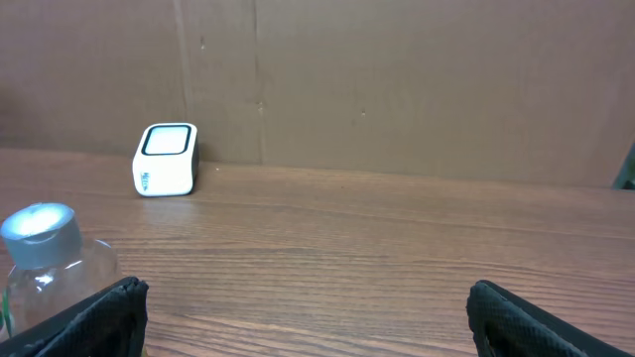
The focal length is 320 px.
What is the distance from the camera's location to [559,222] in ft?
1.571

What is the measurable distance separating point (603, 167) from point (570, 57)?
21.5cm

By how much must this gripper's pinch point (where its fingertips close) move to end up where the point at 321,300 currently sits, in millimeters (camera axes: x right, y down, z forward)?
(8, 93, 236)

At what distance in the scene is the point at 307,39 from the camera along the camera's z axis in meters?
0.542

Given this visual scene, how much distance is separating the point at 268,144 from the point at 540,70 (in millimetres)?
483

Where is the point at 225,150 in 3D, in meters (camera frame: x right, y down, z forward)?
(-0.180, -0.054, 0.651)

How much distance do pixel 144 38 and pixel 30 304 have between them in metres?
0.537

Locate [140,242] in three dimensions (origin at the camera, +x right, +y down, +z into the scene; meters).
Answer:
(-0.223, 0.084, 0.410)

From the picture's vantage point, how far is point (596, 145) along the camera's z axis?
553mm

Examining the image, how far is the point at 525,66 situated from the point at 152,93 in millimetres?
665

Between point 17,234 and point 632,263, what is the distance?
0.599m

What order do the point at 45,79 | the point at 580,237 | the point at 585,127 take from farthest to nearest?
the point at 45,79
the point at 585,127
the point at 580,237

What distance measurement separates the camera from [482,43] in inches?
20.07

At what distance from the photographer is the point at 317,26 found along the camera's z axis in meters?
0.532

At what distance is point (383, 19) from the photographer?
0.515m

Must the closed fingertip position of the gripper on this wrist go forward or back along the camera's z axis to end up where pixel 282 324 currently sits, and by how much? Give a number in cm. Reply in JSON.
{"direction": "forward", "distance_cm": 20.8}

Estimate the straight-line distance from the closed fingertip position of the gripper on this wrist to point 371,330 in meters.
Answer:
0.237

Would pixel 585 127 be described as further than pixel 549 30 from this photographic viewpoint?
Yes

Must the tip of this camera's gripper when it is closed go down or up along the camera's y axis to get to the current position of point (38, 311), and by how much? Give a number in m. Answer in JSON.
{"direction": "down", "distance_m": 0.040}

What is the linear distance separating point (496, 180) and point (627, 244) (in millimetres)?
206

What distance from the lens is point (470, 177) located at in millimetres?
606

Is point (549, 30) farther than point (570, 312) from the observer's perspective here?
Yes

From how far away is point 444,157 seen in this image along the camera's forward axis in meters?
0.597

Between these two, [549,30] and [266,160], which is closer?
[549,30]

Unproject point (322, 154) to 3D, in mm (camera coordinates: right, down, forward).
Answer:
(16, -45, 627)

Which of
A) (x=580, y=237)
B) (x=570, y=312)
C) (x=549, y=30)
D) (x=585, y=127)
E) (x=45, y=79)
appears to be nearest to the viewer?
(x=570, y=312)

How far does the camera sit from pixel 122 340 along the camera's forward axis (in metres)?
0.082
